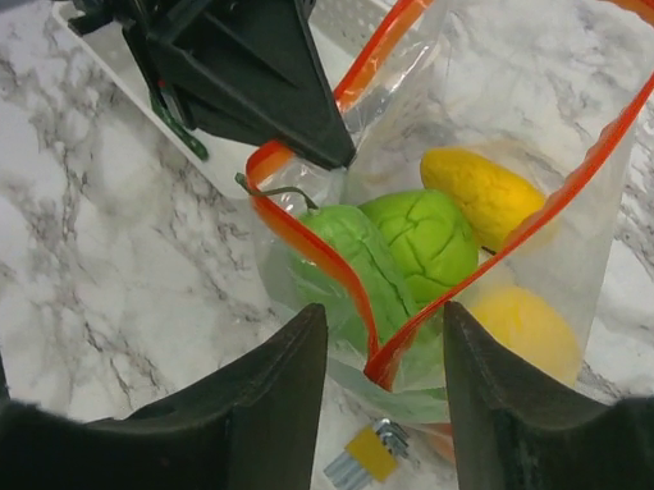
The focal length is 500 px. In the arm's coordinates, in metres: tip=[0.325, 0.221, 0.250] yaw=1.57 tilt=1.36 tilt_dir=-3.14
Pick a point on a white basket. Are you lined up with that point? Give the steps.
White basket: pixel (347, 14)
Where the gripper would land if lowered vertically: (400, 430)
Gap right in the picture ≈ -0.047 m
Gap up in the picture ≈ 0.361 m
Picture right, in the arm's axes = (cos(yaw), sin(yaw)) = (cos(1.57), sin(1.57)) = (0.001, 1.000)
Picture up, in the arm's axes = (-sin(yaw), cos(yaw)) = (-1.000, 0.001)
Move = gap right × picture right + gap up × picture up = -0.047 × (0.001, 1.000) + 0.361 × (-1.000, 0.001) = (-0.361, -0.047) m
New position = tip + move = (0.325, 0.221) + (-0.361, -0.047) = (-0.036, 0.174) m
Length of the move = √((-0.361)² + (-0.047)²) = 0.364 m
Lined up (within 0.02 m)? 0.364 ≥ 0.02, so no
